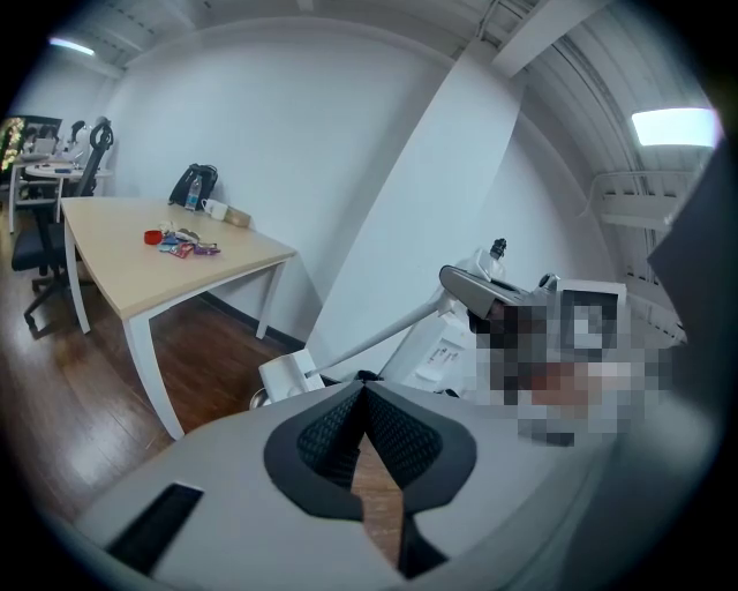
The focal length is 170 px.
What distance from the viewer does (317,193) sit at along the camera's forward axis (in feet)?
3.37

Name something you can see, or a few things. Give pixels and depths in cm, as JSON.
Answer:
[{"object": "pan", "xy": [262, 397], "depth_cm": 62.5}]

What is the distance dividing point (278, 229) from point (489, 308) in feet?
4.13

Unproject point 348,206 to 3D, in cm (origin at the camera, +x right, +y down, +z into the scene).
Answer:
(-10.5, -54.4, 105.6)

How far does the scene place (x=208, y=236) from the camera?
2.019 feet

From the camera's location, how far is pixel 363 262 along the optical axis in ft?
3.00

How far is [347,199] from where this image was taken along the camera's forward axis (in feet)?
3.42

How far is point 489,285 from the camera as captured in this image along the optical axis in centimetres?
16.1

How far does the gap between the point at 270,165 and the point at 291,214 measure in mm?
392

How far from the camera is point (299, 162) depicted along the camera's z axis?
3.150ft

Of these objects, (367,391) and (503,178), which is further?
(503,178)

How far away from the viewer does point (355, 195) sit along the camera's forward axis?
1038mm

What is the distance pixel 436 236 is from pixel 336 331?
80.1 centimetres

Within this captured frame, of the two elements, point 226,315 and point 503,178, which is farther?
point 226,315

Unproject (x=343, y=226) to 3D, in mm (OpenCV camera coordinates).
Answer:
(-144, -414, 1094)

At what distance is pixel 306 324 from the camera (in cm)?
129.6

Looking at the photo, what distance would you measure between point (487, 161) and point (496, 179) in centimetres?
37.8
